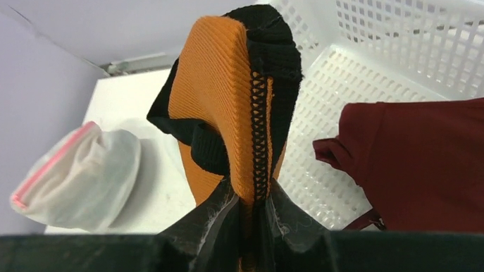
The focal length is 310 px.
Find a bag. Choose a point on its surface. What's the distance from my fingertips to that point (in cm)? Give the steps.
Where the fingertips would meet: pixel (249, 182), depth ≈ 14.9 cm
Bag: pixel (72, 194), depth ≈ 41.1 cm
Forward = object depth − fingertip depth = 41.1 − 14.9 = 26.2 cm
Right of the fingertips ≈ -24.5 cm
Down from the fingertips ≈ 4.9 cm
Straight-line distance = √(forward² + right² + down²) = √(26.2² + (-24.5)² + 4.9²) = 36.2 cm
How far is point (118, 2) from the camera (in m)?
0.455
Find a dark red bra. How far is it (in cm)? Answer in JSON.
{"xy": [449, 162], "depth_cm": 23.3}
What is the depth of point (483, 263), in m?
0.032
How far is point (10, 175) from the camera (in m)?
0.571
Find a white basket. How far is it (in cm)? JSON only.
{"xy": [408, 39], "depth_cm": 29.4}
